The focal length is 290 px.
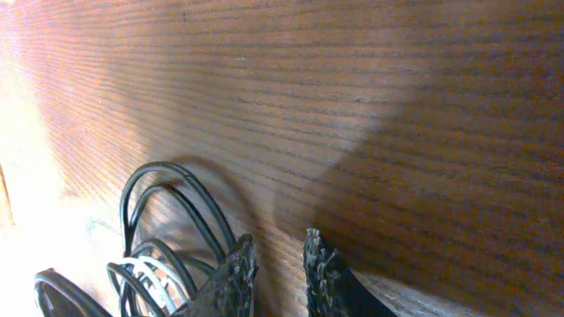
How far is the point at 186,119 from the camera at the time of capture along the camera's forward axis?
0.14 metres

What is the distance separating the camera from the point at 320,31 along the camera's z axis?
8.2 cm

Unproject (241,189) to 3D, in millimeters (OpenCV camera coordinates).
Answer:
(-16, 13, 117)

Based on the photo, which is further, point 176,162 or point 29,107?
point 29,107

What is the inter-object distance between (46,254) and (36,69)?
0.34 meters

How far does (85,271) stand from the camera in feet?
1.05

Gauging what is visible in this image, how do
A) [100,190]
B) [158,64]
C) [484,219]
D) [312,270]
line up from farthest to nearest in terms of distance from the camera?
[100,190], [158,64], [312,270], [484,219]

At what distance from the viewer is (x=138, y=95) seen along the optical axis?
16.2cm

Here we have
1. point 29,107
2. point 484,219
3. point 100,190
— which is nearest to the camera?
point 484,219

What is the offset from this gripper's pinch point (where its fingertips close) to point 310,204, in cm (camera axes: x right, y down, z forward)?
(1.1, -1.9, 0.0)

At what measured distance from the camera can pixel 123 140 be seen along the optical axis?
0.19 m

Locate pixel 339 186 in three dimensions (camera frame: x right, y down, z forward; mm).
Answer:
(18, 9, 87)

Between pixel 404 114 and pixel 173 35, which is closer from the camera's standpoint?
pixel 404 114

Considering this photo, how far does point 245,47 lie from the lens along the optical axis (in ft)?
0.34

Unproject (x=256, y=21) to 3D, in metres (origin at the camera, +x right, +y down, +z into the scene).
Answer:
(-0.008, -0.046, 0.097)

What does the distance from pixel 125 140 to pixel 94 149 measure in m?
0.06

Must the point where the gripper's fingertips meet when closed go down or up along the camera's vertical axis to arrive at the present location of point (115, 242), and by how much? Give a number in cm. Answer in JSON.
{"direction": "down", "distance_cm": 3.6}

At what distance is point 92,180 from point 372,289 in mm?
247

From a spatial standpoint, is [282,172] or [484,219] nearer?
[484,219]

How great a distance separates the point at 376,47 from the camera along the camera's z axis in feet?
0.24

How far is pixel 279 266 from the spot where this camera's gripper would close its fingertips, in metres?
0.02

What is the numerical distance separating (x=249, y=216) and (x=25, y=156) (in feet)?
1.70

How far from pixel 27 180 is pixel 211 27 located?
545 millimetres

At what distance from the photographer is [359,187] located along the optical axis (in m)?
0.08

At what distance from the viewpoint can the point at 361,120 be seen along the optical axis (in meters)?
0.08

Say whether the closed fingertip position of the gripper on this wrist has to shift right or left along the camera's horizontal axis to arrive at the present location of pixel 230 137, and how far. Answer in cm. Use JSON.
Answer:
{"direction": "left", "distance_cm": 2.0}

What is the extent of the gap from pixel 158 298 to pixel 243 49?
15.1 centimetres
